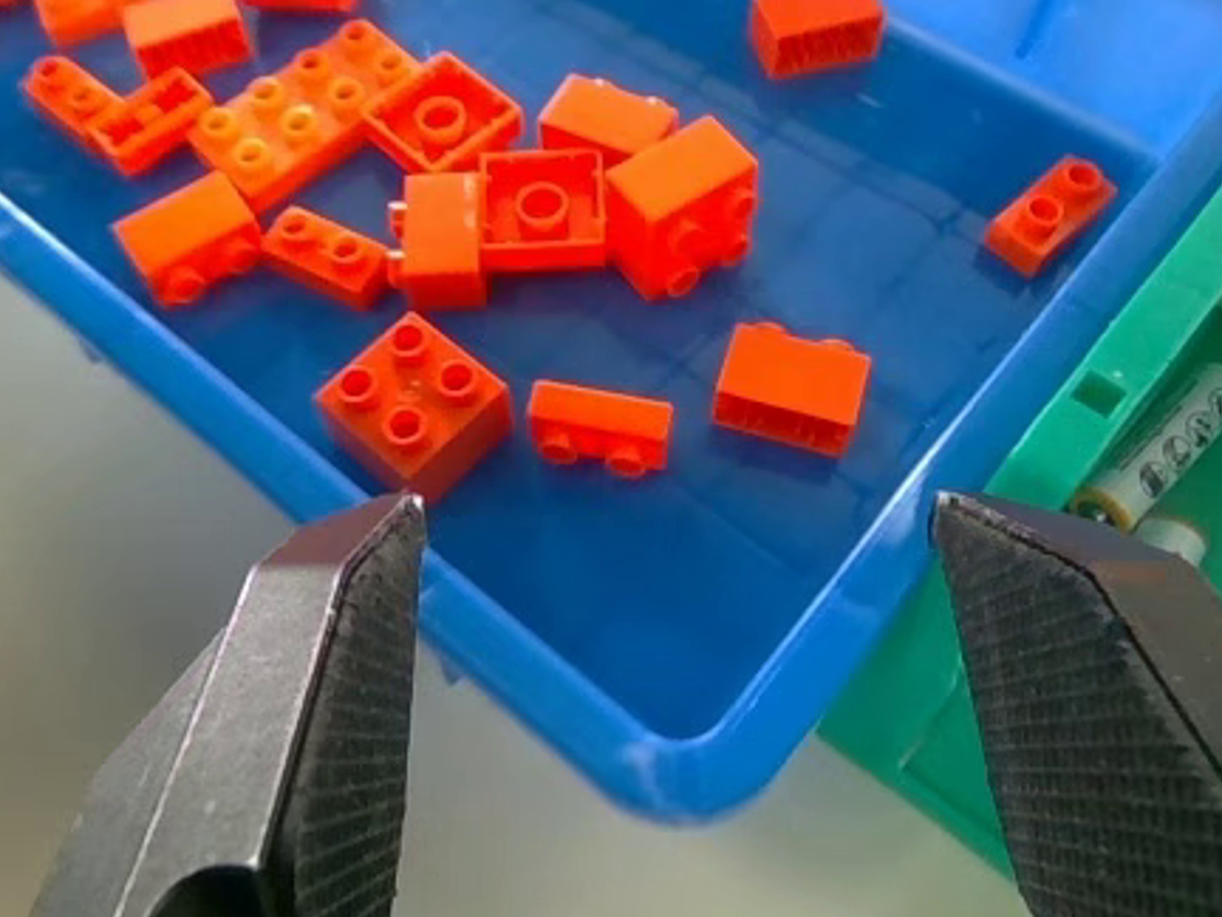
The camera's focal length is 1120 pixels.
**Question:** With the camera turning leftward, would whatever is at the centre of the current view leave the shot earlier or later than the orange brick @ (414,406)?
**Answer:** earlier

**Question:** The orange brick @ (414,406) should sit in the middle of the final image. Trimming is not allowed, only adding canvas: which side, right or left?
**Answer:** left

